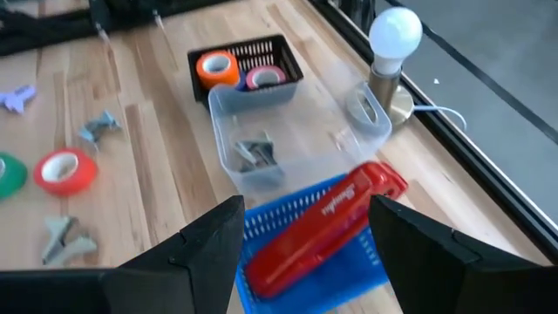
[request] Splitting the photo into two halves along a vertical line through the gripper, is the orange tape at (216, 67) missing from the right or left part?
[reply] Right.
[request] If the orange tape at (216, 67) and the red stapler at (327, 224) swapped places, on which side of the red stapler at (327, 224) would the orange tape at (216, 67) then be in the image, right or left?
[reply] Right.
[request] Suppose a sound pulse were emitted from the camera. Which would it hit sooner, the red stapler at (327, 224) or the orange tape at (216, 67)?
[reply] The red stapler.
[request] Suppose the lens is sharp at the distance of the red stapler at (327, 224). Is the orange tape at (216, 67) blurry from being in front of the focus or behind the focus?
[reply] Behind the focus.
